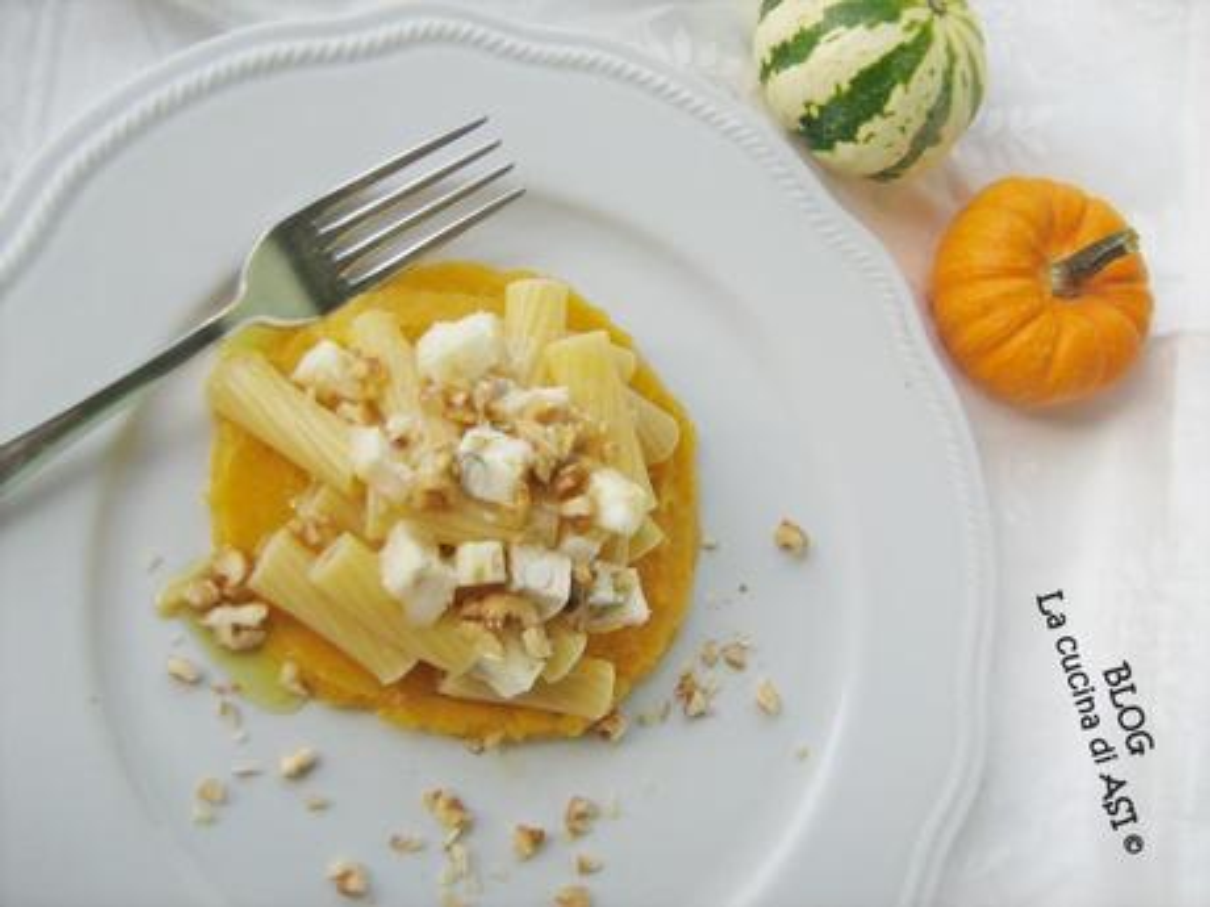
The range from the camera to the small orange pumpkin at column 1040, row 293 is 23.5 in.
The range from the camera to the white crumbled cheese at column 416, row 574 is 20.2 in.
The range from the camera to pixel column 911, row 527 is 23.3 in.
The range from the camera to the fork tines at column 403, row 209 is 22.0 in.
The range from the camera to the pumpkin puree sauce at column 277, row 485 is 21.1 in.
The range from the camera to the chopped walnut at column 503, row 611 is 20.7 in.
